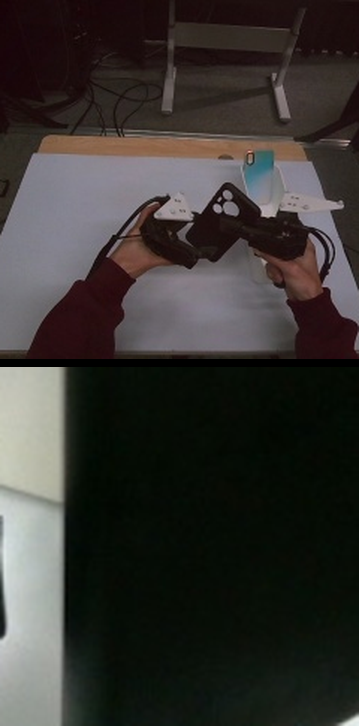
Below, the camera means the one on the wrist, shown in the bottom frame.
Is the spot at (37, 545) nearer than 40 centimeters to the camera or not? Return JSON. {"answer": true}
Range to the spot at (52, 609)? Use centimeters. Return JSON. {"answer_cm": 26.5}
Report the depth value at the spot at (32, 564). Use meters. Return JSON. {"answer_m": 0.278}
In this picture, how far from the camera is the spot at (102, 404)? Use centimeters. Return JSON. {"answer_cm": 7.5}
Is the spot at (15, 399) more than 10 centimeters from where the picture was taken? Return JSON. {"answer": true}
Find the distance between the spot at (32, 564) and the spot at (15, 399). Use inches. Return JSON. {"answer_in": 3.0}
